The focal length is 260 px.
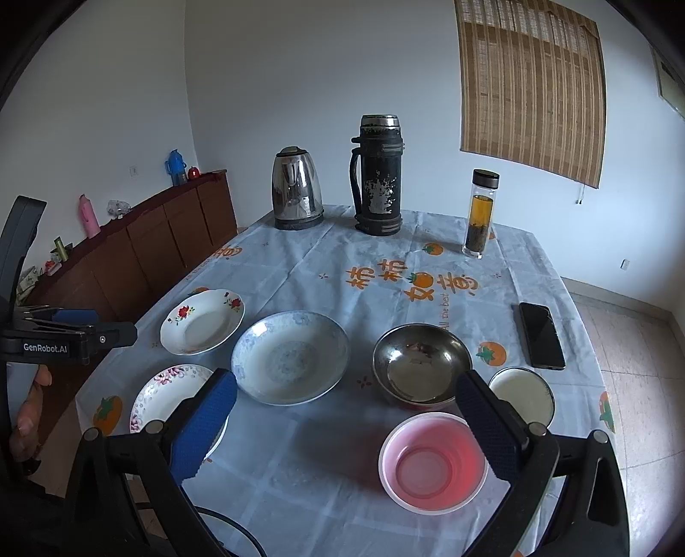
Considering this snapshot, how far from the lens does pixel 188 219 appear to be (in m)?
1.999

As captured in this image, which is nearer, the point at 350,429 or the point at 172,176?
the point at 350,429

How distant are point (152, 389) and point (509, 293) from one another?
700 mm

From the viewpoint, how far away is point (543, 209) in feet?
4.925

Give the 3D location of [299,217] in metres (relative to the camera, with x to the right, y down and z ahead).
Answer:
(-0.139, -0.235, 0.769)

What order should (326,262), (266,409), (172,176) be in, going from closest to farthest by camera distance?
(266,409) < (326,262) < (172,176)

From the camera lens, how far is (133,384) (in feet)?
1.113

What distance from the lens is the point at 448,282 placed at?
531 mm

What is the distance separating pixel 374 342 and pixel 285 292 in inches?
8.77

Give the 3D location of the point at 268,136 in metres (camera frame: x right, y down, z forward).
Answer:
(-0.671, -1.389, 1.930)

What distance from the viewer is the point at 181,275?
6.745 ft

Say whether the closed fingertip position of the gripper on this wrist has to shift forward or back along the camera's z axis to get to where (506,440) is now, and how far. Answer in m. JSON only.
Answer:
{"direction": "back", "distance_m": 0.065}

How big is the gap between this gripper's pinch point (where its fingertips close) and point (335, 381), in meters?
0.211

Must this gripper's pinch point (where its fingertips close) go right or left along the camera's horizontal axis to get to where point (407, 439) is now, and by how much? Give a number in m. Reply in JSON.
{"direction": "right", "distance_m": 0.069}

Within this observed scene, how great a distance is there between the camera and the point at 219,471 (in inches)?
9.74

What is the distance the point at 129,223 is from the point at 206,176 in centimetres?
95.9

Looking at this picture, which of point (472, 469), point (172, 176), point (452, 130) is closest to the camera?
point (472, 469)

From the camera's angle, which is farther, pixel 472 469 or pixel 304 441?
pixel 304 441

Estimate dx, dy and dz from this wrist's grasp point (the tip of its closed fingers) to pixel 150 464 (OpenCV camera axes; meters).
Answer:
(-0.057, 0.013, -0.081)

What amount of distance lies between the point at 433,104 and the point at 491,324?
1716mm

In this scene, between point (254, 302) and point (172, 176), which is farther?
point (172, 176)

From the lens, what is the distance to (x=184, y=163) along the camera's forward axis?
205.8 cm

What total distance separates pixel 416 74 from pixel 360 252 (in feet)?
5.307

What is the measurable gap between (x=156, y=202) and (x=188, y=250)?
0.561 m

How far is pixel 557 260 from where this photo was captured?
1.659m

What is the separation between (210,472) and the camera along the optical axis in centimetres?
24.4

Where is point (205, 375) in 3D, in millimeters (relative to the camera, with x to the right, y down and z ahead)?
(-209, 122, 342)
